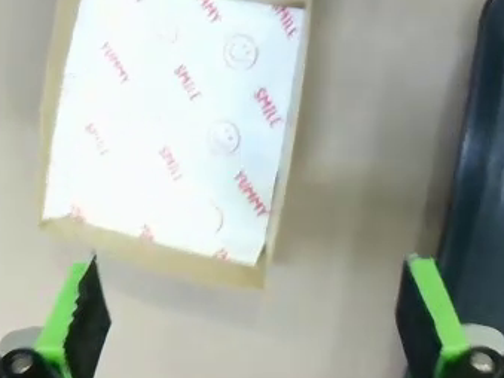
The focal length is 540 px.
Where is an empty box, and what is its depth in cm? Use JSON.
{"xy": [173, 113], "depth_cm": 28.3}
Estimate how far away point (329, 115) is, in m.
0.260
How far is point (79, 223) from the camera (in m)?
0.291
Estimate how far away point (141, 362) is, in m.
0.301
